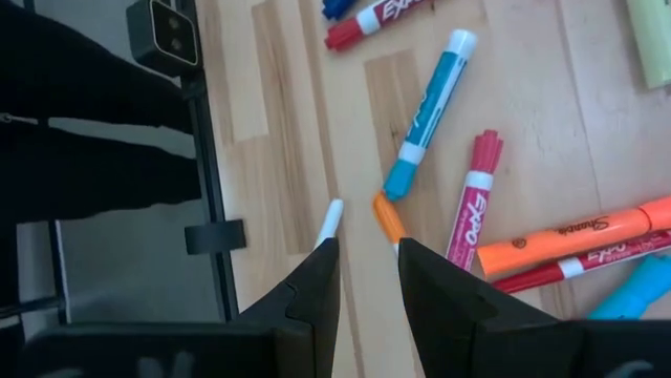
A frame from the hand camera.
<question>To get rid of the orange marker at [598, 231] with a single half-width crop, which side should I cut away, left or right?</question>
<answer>right</answer>
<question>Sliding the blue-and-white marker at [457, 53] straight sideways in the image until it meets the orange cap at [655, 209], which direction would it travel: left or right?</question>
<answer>right</answer>
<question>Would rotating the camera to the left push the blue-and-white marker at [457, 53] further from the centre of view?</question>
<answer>yes</answer>
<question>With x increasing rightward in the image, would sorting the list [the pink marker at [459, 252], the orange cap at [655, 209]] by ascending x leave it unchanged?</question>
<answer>yes</answer>
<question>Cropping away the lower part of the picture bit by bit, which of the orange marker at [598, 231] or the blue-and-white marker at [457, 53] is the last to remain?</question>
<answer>the blue-and-white marker</answer>
